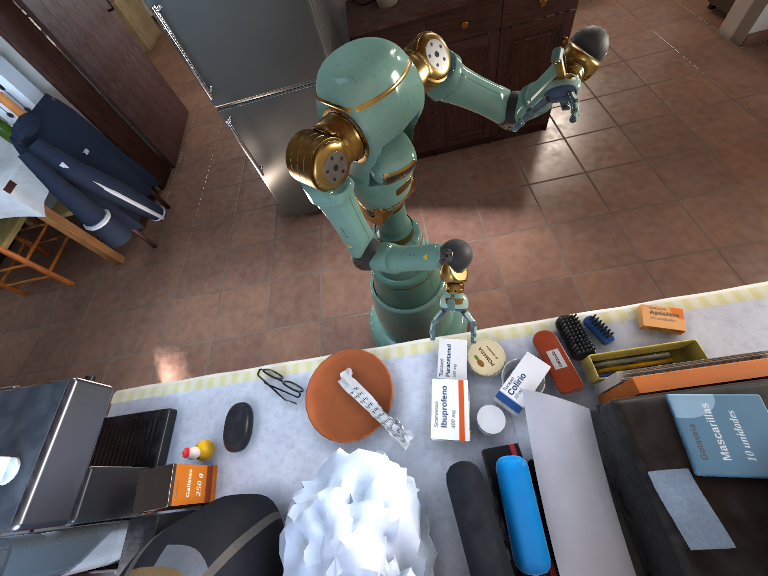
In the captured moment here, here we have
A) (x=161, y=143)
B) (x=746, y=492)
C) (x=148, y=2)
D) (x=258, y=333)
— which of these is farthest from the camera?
(x=161, y=143)

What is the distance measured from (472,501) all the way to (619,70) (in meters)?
3.12

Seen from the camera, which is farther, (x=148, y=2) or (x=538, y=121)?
(x=538, y=121)

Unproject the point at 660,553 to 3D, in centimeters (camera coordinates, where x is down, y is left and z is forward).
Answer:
(36.0, -37.5, 43.9)

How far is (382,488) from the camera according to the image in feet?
1.67

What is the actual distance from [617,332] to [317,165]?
2.342 ft

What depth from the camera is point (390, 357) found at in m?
0.78

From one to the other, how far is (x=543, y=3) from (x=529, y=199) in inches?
36.70

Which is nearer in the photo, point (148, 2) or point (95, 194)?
point (148, 2)

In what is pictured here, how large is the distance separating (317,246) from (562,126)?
1846 mm

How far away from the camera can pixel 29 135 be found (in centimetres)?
166.8

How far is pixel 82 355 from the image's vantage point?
2042mm

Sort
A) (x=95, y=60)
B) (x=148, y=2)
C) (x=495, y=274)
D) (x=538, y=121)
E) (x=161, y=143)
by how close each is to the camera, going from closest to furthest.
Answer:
(x=148, y=2) → (x=495, y=274) → (x=538, y=121) → (x=95, y=60) → (x=161, y=143)

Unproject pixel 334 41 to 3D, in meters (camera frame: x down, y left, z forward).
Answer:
(-1.353, 0.272, 1.776)

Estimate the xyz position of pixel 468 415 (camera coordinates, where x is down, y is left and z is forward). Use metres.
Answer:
(0.238, -0.158, 0.605)

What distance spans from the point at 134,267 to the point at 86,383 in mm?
2164

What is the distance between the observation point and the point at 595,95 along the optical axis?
228.8 cm

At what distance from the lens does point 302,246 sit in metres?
2.13

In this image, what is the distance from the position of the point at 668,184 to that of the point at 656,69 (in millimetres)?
1136

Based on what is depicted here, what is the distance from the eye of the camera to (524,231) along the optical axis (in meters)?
1.85

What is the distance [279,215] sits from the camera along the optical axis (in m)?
2.32

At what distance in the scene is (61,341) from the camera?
213.6 centimetres

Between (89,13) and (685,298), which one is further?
(89,13)
